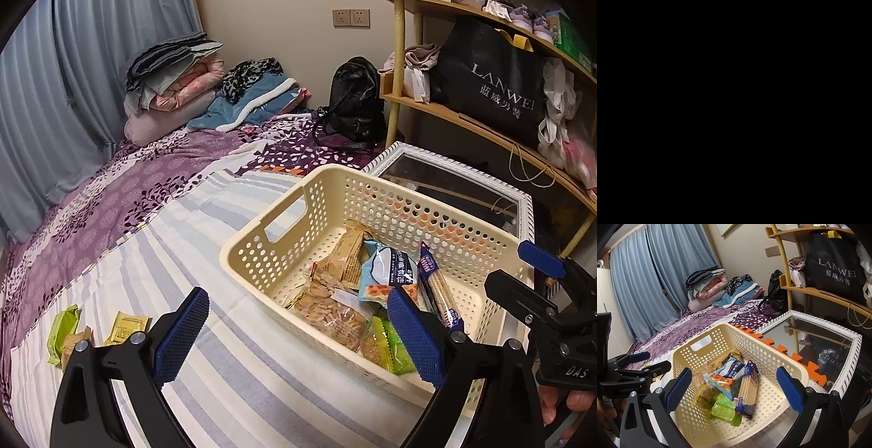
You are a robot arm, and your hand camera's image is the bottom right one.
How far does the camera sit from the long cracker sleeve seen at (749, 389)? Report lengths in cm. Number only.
18.1

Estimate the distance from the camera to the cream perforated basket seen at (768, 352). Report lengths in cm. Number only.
17.4

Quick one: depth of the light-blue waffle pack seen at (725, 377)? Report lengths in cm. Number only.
22.0

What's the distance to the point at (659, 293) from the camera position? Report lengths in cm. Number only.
115.2

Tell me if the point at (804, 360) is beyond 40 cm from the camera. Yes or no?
no

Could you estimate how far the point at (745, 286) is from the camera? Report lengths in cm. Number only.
110.1

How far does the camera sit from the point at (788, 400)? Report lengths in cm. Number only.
7.4

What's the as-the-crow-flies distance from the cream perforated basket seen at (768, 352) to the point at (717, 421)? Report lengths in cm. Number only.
18.5

